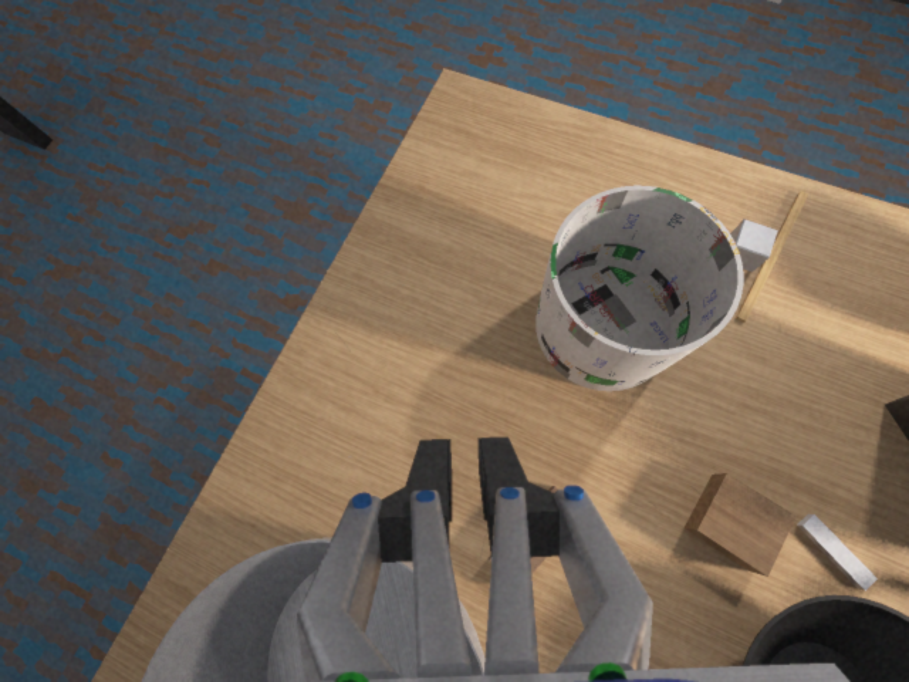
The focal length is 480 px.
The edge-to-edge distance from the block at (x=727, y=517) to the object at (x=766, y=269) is 5.9 inches.
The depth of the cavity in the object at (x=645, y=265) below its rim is 4.8 inches.
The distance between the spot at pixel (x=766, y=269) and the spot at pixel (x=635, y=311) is 5.4 inches.
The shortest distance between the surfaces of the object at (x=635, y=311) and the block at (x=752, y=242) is 2.8 inches.
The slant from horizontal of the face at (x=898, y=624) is 60 deg.
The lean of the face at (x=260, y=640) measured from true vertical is 14 deg.
